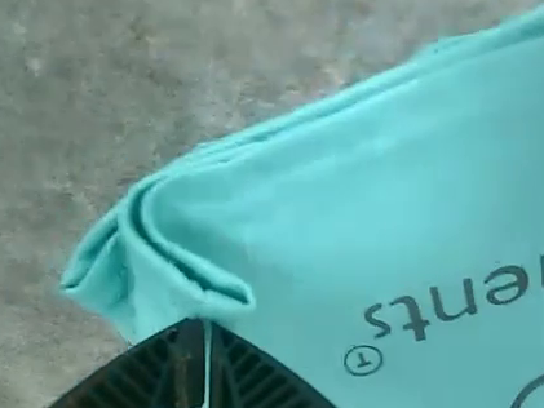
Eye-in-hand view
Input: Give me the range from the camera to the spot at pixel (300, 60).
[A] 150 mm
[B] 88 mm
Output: A
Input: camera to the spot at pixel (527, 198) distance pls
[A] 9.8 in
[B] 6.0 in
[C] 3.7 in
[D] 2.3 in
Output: B
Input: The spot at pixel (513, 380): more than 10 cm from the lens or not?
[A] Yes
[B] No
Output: A
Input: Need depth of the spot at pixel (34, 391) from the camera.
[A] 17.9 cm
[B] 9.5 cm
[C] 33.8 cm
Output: A
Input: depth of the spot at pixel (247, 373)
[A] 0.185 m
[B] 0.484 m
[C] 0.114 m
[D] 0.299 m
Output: C
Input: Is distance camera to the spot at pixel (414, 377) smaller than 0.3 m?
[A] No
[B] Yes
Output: B
